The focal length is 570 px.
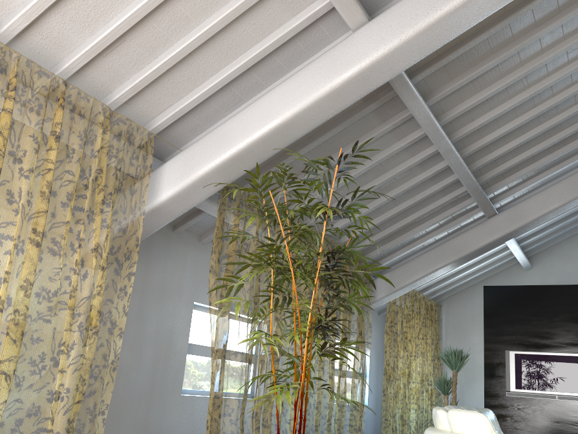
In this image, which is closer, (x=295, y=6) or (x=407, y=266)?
(x=295, y=6)

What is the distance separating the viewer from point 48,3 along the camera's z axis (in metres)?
3.30

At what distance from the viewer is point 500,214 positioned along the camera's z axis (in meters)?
7.40

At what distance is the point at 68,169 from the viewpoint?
30.6ft

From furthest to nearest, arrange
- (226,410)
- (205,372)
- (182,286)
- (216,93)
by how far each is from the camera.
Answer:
1. (226,410)
2. (205,372)
3. (182,286)
4. (216,93)

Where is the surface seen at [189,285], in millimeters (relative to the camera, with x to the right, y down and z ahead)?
(-1024, 704, 5910)

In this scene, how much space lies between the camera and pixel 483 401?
32.4ft

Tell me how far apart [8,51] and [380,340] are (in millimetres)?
7815

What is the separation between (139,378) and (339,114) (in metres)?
2.99

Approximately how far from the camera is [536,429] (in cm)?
786

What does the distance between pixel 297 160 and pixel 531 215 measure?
349cm

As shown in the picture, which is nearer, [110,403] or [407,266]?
[110,403]

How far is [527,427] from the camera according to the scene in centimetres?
793

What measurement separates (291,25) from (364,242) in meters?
4.02

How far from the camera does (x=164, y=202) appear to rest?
14.4 feet

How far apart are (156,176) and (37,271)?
4501mm

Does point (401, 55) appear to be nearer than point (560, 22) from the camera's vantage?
Yes

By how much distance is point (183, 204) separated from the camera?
14.7 ft

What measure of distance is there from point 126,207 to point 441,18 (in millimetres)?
6470

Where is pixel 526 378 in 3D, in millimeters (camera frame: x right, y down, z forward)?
(3384, 2302, 8068)

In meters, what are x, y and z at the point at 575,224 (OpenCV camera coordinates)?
(4.79, 0.13, 9.46)

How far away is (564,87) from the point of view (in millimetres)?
5858

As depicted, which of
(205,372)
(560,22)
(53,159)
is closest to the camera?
(560,22)
